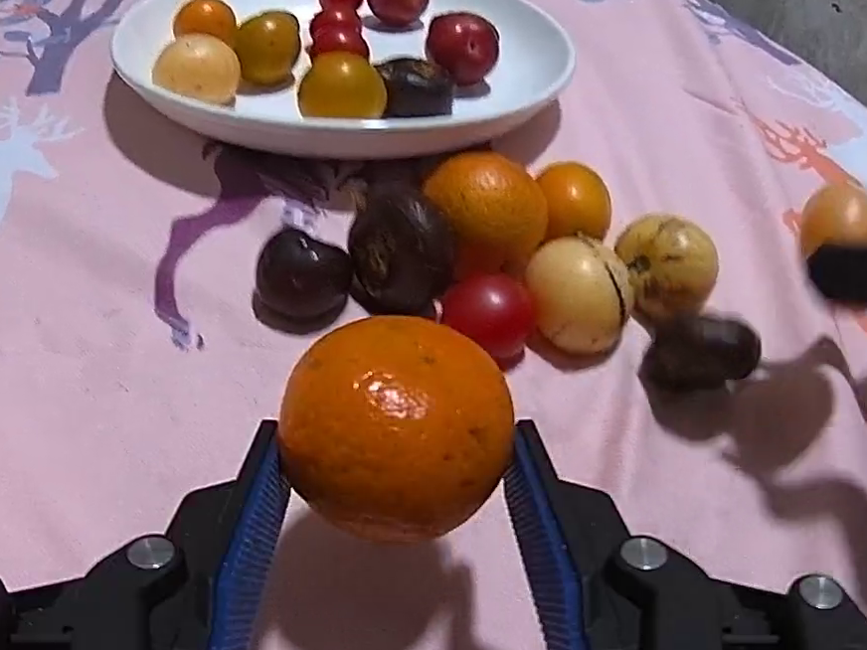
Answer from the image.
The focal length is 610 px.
Operator: Is the white plate at column 533, row 70 sitting left or right of the big orange at column 395, row 432 in the photo?
Robot: right
Operator: Suppose the fingers open to 20mm. Is the big orange at column 395, row 432 narrow enough to slip between them? Yes or no?
Robot: no
Operator: In the wrist camera's frame, what's the left/right, up/down and forward/back translation from the white plate at column 533, row 70 to the red tomato at column 489, row 307? Give it in mm. Roughly is fine.
Robot: left 49mm, down 129mm and back 137mm
Operator: Does the white plate at column 533, row 70 need to move down or up in the image so that it reaches the big orange at column 395, row 432?
Robot: down
Operator: Thinking about the red tomato at column 489, row 307, would the big orange at column 395, row 432 need to go farther away from the camera or closer to the camera to end up in the same spot?
Robot: farther
